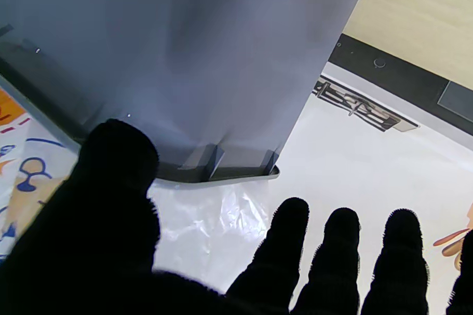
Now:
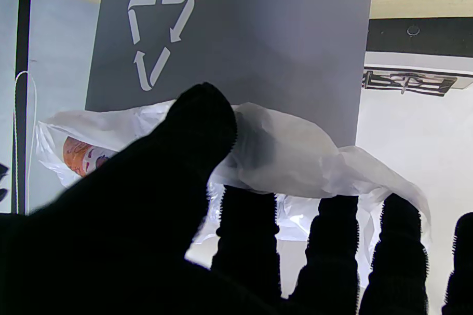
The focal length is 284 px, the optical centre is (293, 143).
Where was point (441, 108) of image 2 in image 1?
[377, 143]
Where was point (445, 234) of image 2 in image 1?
hidden
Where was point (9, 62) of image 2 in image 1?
out of view
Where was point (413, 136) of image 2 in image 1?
[345, 159]
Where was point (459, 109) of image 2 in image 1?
[392, 149]
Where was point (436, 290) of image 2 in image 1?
hidden
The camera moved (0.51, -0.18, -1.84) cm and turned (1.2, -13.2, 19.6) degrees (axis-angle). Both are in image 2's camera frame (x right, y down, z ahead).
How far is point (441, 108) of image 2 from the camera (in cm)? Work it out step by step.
In image 1: (377, 143)
Lens distortion: small
With the camera's turn undone = (377, 143) rotated by (-1.2, 13.2, -19.6) degrees = (449, 106)
Shift in x = 449 - 441 = 8 px, too small to triangulate
Depth ≈ 52.5 cm
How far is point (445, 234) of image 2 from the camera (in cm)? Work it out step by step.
In image 1: hidden, so can't triangulate
Depth ≈ 49.9 cm
